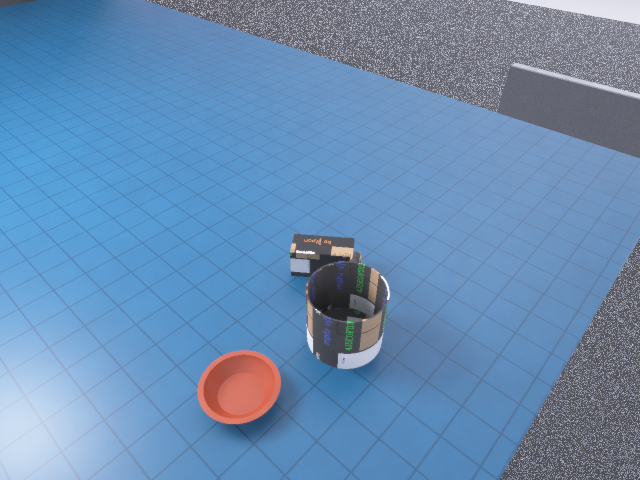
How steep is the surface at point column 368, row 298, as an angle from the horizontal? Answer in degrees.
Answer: 90 deg
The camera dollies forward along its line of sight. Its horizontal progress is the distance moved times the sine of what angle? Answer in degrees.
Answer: 49 deg
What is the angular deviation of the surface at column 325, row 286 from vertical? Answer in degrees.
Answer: 0 deg
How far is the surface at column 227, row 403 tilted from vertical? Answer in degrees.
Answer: 89 deg
